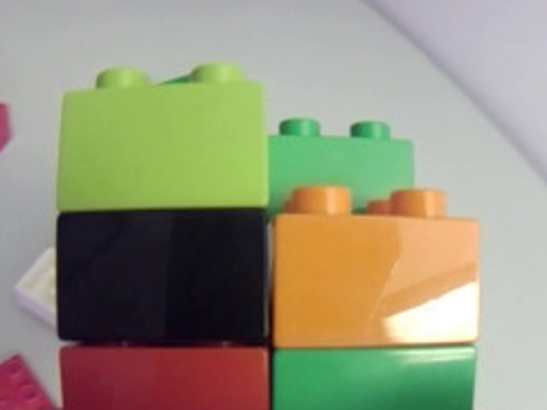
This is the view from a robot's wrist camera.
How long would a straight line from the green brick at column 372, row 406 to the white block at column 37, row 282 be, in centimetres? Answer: 22.1 centimetres
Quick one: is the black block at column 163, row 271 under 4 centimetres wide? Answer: yes
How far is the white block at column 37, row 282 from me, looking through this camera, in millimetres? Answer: 248 millimetres
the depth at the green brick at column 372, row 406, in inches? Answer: 3.1 inches
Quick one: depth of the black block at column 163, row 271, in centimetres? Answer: 7.8 centimetres
